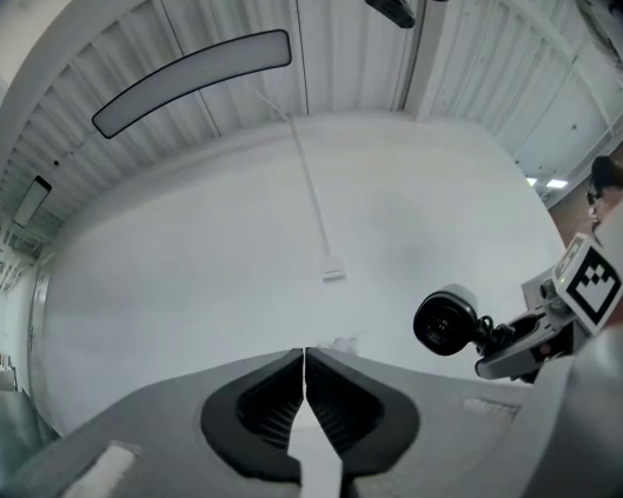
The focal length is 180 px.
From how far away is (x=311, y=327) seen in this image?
60.5 cm

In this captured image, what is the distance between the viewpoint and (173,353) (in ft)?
1.88

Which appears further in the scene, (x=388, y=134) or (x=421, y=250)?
(x=388, y=134)

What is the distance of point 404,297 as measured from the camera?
0.63 metres

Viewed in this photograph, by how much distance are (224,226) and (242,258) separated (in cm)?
21.3

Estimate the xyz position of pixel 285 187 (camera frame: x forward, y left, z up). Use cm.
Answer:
(89.5, 13.3, 31.9)

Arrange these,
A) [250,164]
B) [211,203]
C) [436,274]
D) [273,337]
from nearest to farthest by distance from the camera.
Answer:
[273,337], [436,274], [211,203], [250,164]

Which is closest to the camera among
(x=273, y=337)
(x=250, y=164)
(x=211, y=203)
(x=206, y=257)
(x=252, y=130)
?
(x=273, y=337)

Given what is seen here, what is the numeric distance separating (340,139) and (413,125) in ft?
2.19

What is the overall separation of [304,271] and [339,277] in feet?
0.46

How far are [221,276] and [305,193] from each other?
55.2 cm

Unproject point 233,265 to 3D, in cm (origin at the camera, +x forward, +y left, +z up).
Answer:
(72.9, 33.7, -6.9)

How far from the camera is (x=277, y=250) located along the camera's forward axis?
747 mm

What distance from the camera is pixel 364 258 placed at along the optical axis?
707 mm

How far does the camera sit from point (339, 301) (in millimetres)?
640

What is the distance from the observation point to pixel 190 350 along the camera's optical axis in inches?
22.86

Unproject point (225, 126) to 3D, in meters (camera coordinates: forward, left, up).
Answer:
(1.162, 0.658, 0.962)

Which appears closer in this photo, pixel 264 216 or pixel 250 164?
pixel 264 216

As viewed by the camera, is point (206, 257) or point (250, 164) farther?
point (250, 164)

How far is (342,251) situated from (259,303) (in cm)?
39.1

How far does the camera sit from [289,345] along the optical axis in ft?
1.91

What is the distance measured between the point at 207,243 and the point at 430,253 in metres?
1.03

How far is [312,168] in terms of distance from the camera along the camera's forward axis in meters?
0.94
